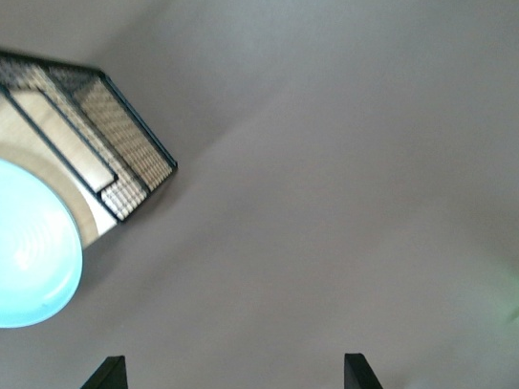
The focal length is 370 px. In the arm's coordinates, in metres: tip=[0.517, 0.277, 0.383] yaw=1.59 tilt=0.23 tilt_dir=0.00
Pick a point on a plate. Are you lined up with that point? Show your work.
Plate: at (16, 245)
Where the gripper would land: (251, 176)
Offset right in the image ≈ -0.239 m
Offset up in the image ≈ -0.032 m
Image right, in the arm's axes = (cos(yaw), sin(yaw)) = (cos(1.59), sin(1.59)) = (-0.019, 1.000)
Image up, in the arm's axes = (-sin(yaw), cos(yaw)) = (-1.000, -0.019)
Move = offset right × image right + offset up × image up = -0.239 × (-0.019, 1.000) + (-0.032) × (-1.000, -0.019) = (0.037, -0.238) m
Goal = tip + move = (0.517, 0.277) + (0.037, -0.238) = (0.554, 0.039) m
Distance to move = √(0.037² + (-0.238)²) = 0.241 m
Lined up (within 0.02 m)? 0.241 ≥ 0.02, so no
